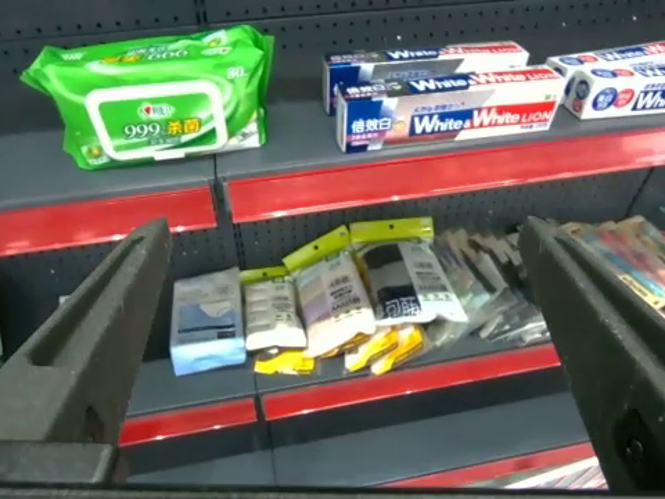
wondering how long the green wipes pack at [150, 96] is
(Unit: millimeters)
That's around 180 mm.
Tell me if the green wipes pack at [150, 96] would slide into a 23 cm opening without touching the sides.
yep
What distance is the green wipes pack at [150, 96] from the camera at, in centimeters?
Approximately 38.5 cm.
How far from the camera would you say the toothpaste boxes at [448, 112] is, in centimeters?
Maybe 42.9 cm.
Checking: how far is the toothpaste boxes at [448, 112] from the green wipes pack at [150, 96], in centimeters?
About 26.9 cm.
